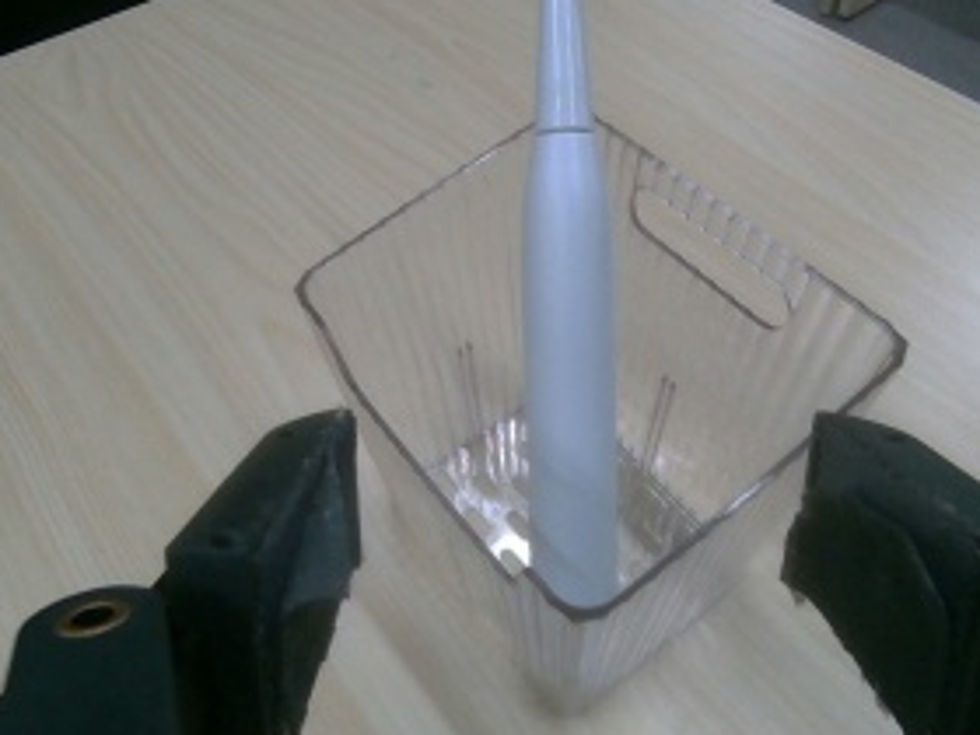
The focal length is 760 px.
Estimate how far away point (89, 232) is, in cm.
35.4
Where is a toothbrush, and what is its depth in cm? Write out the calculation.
Pixel: (572, 341)
Opposite edges: (522, 300), (609, 298)
Apparent size = sqrt((609 - 522)**2 + (300 - 298)**2) = 87 px
Physical size ~ 2.2 cm
Distance from the camera = focal length * physical size / apparent size = 760 * 2.2 / 87 = 19.2 cm
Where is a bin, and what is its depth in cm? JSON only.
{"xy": [747, 446], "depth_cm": 21.6}
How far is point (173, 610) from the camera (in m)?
0.067
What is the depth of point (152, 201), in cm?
36.6
